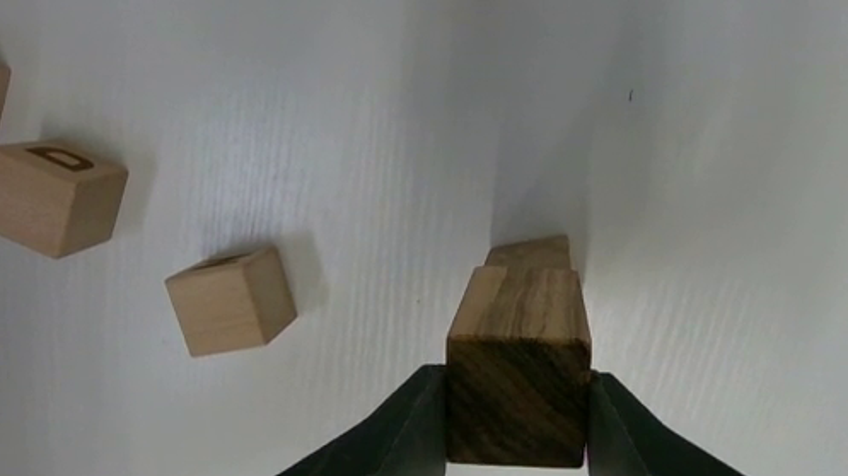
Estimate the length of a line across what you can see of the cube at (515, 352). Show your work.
Real span ~ 2.9 cm
Opposite edges: (447, 352), (589, 352)
Span in the image = 589 - 447 = 142 px
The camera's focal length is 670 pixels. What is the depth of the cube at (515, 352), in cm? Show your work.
Distance from the camera = focal length * real span / span in the image = 670 * 2.9 / 142 = 13.7 cm
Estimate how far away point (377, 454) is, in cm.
9.4
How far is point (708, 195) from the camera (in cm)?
24.3
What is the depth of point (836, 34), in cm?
22.5
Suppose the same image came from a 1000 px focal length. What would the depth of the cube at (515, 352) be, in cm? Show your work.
Distance from the camera = focal length * real span / span in the image = 1000 * 2.9 / 142 = 20.4 cm
